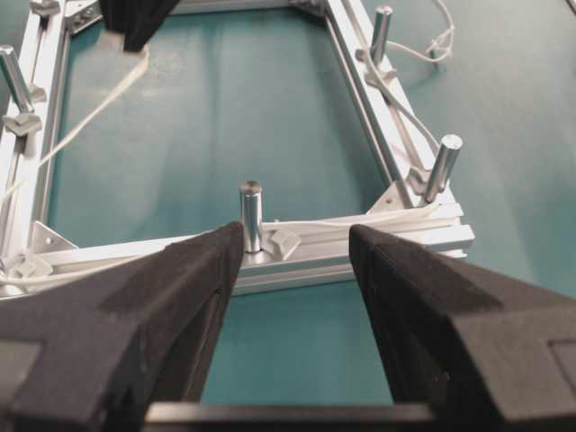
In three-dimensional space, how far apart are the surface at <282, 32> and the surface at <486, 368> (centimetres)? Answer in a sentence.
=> A string stretched from the surface at <282, 32> to the surface at <486, 368> would measure 52.5 centimetres.
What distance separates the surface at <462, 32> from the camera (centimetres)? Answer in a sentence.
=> The surface at <462, 32> has a depth from the camera of 56.3 centimetres.
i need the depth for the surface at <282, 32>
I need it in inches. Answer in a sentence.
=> Measured from the camera, the surface at <282, 32> is 21.9 inches away.
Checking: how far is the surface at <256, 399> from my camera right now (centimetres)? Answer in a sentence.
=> In camera coordinates, the surface at <256, 399> has a depth of 31.9 centimetres.
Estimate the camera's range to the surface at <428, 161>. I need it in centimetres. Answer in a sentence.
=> The distance between the lens and the surface at <428, 161> is 40.9 centimetres.
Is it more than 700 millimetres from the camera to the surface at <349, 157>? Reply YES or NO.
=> NO
